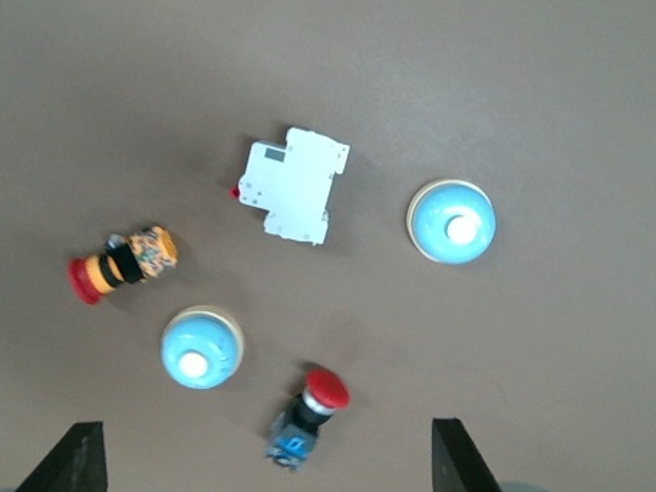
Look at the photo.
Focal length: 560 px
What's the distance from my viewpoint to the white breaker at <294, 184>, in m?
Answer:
0.388 m
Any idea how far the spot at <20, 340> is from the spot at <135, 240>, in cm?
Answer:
14.7 cm
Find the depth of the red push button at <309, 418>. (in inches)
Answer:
17.0 in
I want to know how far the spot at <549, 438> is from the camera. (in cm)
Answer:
47.3 cm
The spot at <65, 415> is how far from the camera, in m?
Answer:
0.468 m
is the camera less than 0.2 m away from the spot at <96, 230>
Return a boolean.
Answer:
False
